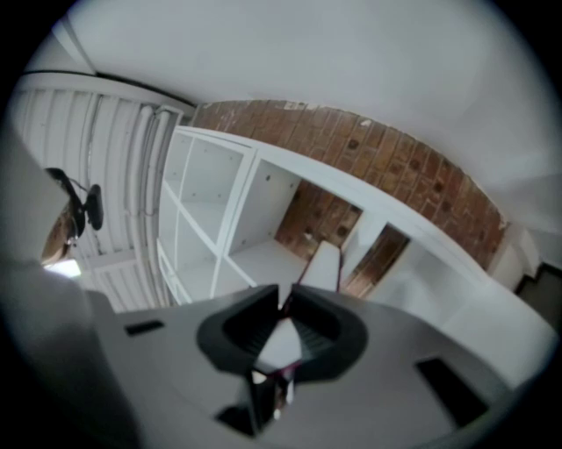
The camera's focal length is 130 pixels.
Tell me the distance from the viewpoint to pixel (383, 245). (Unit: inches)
Roughly 16.1 inches
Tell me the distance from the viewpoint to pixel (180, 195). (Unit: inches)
Roughly 17.1 inches
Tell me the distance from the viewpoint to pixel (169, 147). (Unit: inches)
Roughly 19.4 inches
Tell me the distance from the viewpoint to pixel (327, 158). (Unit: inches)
Roughly 18.3 inches
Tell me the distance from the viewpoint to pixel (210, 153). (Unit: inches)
Roughly 17.2 inches
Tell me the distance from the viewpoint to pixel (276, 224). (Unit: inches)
Roughly 18.4 inches
